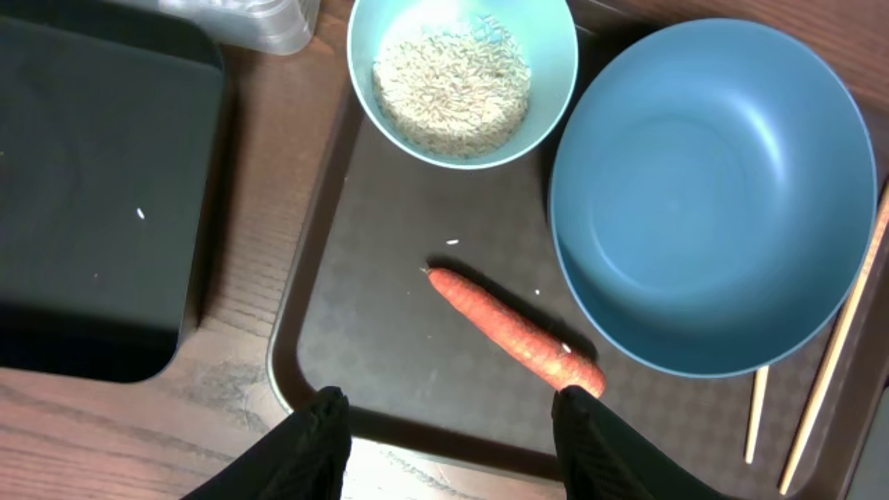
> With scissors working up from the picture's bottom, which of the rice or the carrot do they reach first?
the carrot
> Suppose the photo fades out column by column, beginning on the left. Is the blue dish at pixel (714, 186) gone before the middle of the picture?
no
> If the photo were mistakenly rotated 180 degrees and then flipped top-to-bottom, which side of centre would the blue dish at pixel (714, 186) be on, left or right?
left
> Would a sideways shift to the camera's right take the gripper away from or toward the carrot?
toward
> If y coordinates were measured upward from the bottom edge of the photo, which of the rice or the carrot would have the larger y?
the rice
